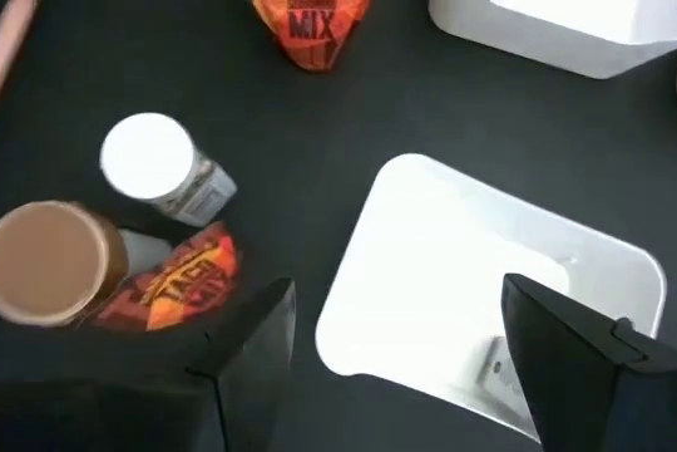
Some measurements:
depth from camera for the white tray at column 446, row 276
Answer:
The white tray at column 446, row 276 sits about 316 mm away.
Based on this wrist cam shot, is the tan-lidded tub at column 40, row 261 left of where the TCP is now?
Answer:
yep
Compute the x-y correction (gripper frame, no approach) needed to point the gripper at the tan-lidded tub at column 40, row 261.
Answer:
Aligning the claw with the tan-lidded tub at column 40, row 261 in the gripper's frame takes 151 mm to the left and 24 mm down.
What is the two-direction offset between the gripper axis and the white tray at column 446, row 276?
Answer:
The sideways and vertical offset from the gripper's axis to the white tray at column 446, row 276 is 67 mm to the right and 90 mm down.
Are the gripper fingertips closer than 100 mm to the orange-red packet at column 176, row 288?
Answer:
nope
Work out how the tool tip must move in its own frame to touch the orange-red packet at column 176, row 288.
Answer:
You'd move 107 mm to the left, 56 mm down and 106 mm forward.
